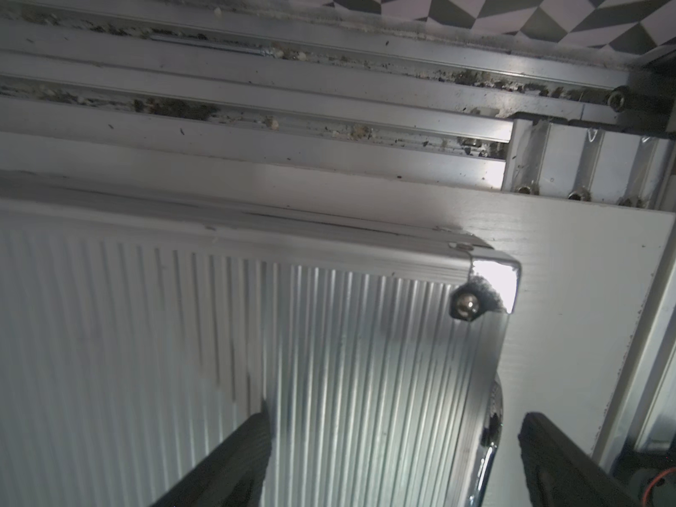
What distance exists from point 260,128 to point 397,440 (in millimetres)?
148

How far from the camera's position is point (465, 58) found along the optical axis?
138 millimetres

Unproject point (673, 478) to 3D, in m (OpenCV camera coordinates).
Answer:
(0.215, 0.135, 0.155)

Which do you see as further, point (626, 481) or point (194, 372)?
point (626, 481)

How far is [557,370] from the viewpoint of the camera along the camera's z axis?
0.145 meters

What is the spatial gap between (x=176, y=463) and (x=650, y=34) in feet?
0.871

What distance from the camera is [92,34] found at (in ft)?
0.498

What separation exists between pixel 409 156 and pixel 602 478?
0.131 metres

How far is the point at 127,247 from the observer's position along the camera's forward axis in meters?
0.099

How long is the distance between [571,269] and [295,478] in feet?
0.511

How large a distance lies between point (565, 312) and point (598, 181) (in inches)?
2.52

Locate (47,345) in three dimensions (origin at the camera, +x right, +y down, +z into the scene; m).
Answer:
(-0.101, 0.030, 0.110)

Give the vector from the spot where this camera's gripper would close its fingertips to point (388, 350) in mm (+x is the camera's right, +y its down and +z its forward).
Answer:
(3, -22, 4)

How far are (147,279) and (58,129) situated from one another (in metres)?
0.115

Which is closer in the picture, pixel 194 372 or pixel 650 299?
pixel 194 372

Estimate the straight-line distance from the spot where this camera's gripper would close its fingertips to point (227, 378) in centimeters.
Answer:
5.7

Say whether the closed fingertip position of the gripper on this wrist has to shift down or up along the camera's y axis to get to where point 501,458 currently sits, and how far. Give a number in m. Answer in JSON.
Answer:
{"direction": "down", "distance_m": 0.066}

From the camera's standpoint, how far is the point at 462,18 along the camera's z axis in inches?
5.17

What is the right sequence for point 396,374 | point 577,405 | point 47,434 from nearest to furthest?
point 396,374 → point 47,434 → point 577,405

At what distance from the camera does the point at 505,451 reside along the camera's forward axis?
16.3cm

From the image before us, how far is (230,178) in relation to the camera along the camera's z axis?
0.497 feet

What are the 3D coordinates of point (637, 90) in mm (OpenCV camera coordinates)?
(149, -76, 128)

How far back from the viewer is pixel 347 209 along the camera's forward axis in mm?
145

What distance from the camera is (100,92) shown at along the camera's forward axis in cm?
15.7

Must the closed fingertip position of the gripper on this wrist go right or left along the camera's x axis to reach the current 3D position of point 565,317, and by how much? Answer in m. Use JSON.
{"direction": "right", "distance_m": 0.106}

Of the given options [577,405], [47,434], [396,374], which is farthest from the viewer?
[577,405]

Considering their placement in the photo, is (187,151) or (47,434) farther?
(187,151)
